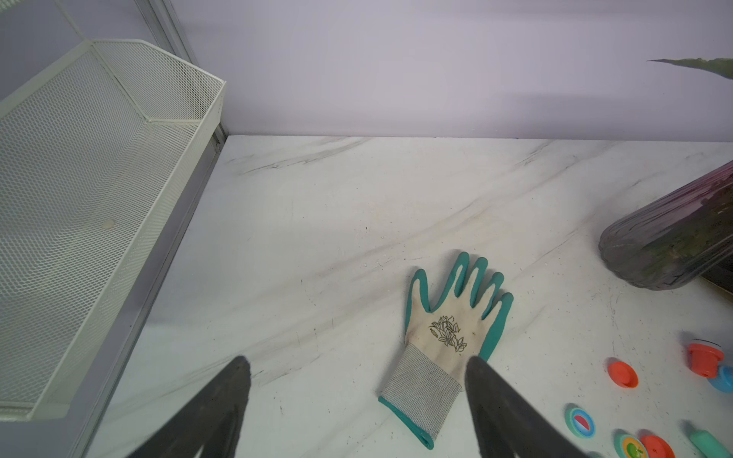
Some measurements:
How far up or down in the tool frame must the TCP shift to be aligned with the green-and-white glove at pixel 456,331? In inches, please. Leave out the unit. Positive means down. 6.8
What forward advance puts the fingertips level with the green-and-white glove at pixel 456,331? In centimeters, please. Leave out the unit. 17.3
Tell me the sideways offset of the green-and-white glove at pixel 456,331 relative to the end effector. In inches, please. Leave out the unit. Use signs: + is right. 4.8
